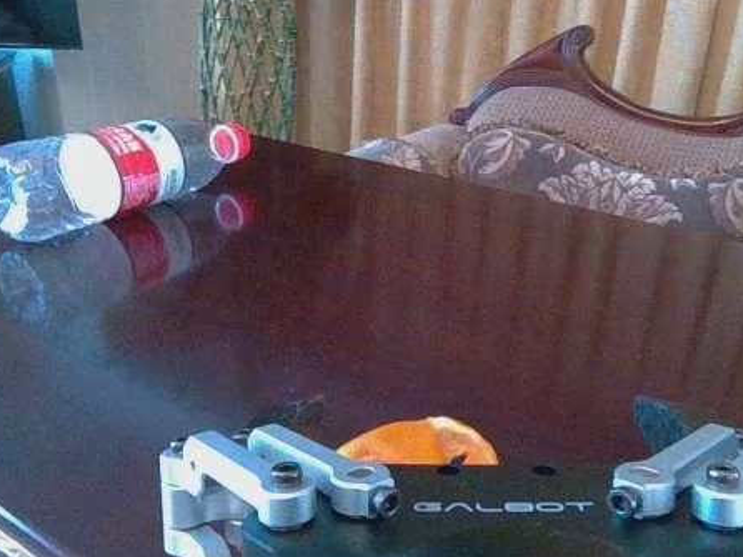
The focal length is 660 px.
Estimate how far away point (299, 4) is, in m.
2.62
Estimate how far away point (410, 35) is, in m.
2.43
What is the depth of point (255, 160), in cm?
62.9
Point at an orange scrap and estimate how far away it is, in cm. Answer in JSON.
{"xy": [417, 442], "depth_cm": 23.2}
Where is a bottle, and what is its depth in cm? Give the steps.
Position in the image: (107, 175)
Endpoints: (106, 127), (123, 214)
Size in the image = sqrt((123 - 106)**2 + (214 - 127)**2) = 89 px
Actual size ~ 6.0 cm
Distance = focal length * actual size / size in the image = 660 * 6.0 / 89 = 44.5 cm
